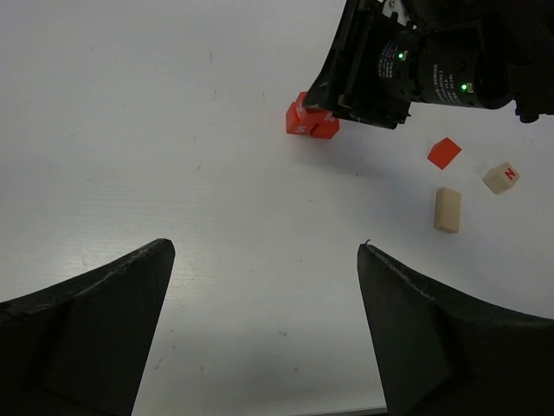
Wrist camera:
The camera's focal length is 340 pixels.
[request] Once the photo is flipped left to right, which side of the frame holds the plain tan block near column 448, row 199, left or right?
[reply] left
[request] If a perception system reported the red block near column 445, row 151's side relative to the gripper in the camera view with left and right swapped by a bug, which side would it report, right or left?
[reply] left
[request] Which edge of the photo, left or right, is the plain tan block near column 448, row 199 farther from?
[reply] left
